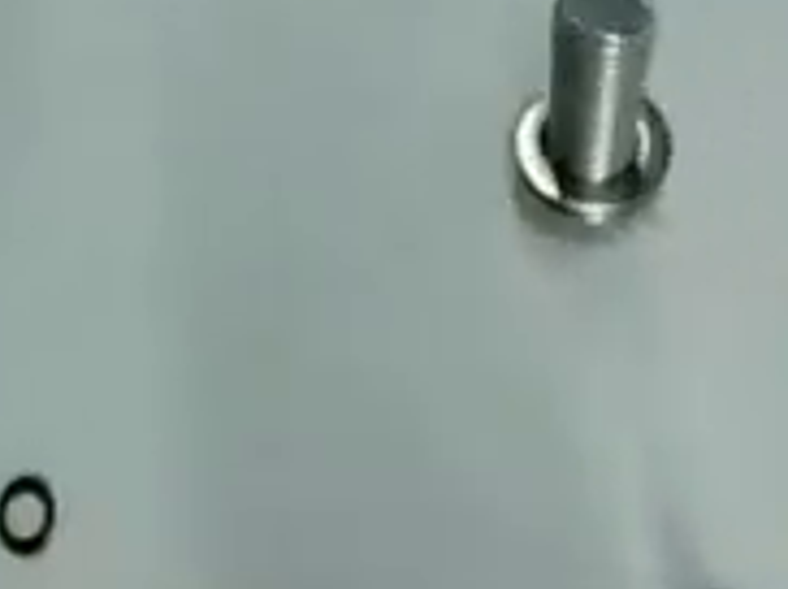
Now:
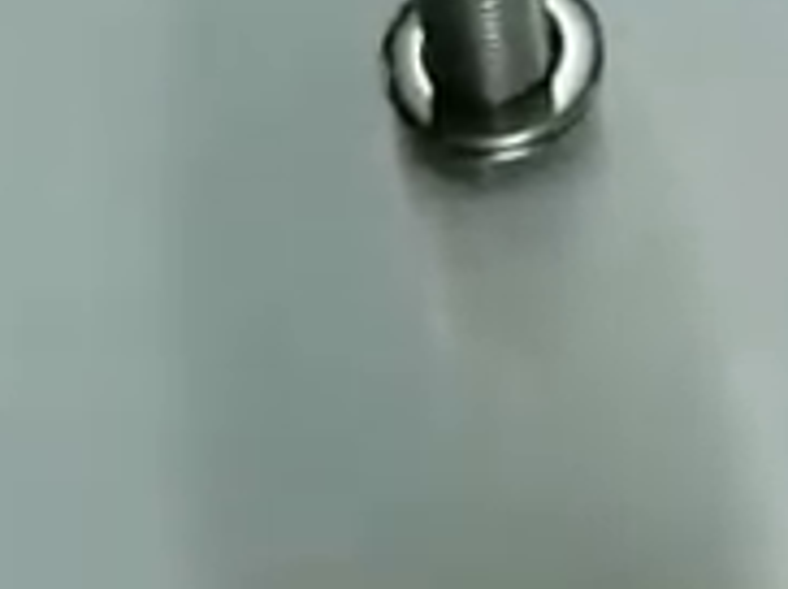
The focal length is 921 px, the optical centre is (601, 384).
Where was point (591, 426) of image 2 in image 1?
[672, 408]
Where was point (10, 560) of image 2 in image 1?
[209, 538]
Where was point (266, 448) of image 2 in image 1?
[430, 436]
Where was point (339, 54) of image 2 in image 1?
[445, 134]
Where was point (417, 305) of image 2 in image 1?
[539, 327]
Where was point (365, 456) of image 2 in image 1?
[509, 438]
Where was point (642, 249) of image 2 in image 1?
[699, 281]
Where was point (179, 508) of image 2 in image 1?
[361, 485]
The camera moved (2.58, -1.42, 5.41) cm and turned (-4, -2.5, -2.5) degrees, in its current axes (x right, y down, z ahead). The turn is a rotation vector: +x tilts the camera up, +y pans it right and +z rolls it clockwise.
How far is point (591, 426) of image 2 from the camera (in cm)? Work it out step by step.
Same point in image 1: (672, 408)
Lens distortion: small
With the camera's turn undone = (672, 408) rotated by (4, 2.5, 2.5) degrees = (713, 348)
Shift in x = 713 - 591 = 122 px
Pixels from centre = 713 - 601 = 112 px
Depth = (focal length · move right - pixels from centre · move ahead) / shift = (921 · 2.58 - 112 · 5.41) / 122 = (2376.18 - 605.92) / 122 = 1770.26 / 122 = 14.5 cm
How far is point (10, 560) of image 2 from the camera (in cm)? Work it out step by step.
Same point in image 1: (209, 538)
Lens distortion: too large to triangulate
Estimated depth ≈ 13.4 cm
